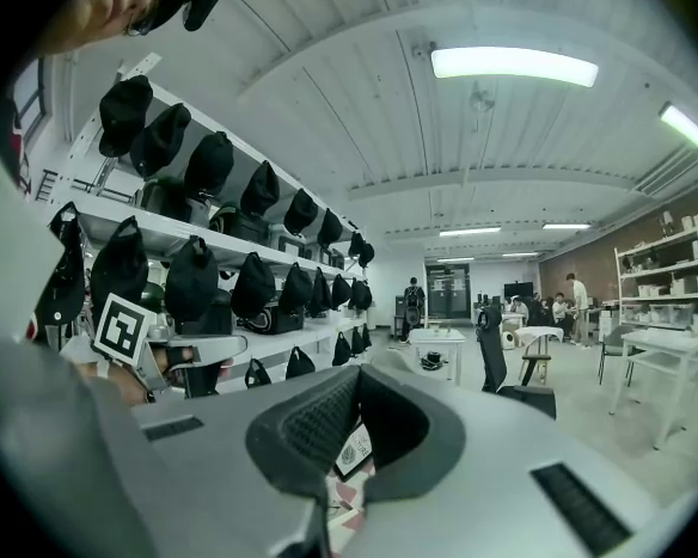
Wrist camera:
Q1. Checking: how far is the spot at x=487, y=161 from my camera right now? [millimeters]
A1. Approximately 1635 millimeters.

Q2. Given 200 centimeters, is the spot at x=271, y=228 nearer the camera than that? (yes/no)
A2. yes

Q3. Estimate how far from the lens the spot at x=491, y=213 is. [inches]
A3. Looks like 111 inches.

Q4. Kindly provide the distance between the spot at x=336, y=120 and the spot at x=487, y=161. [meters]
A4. Somewhere around 1.85 meters.

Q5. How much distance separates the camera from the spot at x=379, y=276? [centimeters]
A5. Estimated at 480 centimeters.

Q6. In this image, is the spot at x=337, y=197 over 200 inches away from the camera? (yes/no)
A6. no

